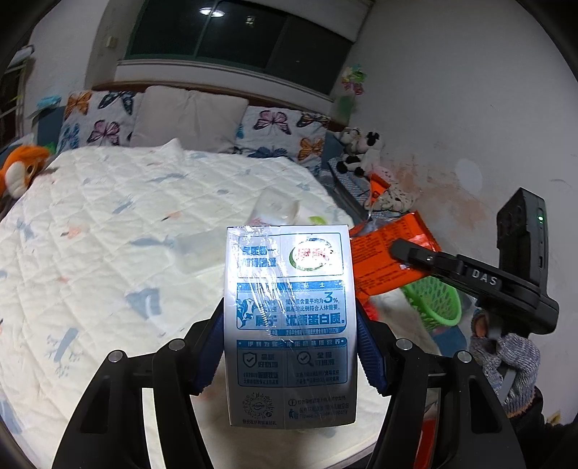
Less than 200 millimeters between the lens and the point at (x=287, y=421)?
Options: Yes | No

Yes

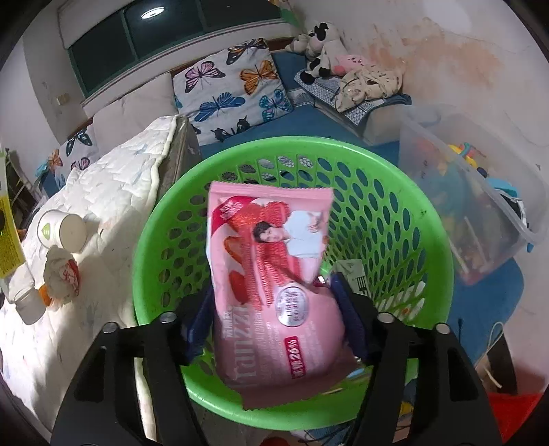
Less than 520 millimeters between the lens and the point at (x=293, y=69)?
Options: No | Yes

No

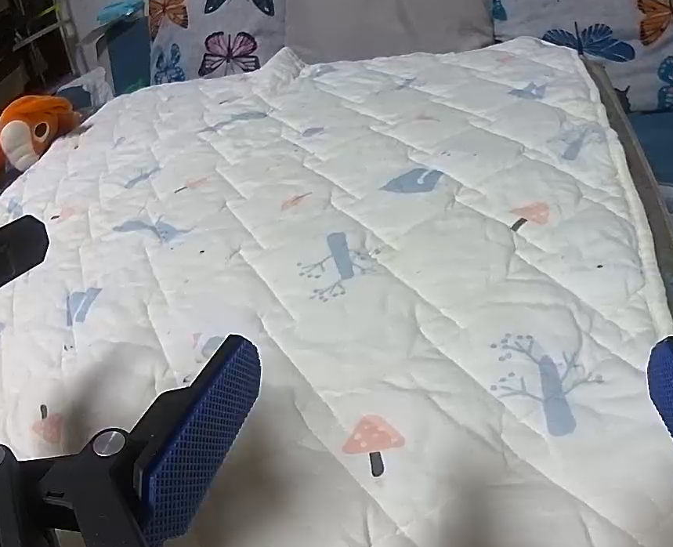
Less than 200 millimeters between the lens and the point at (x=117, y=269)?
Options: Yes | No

No

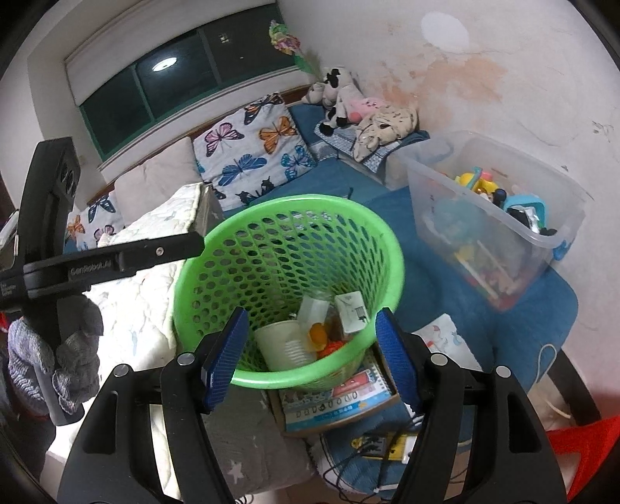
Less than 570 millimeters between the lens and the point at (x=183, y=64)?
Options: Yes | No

No

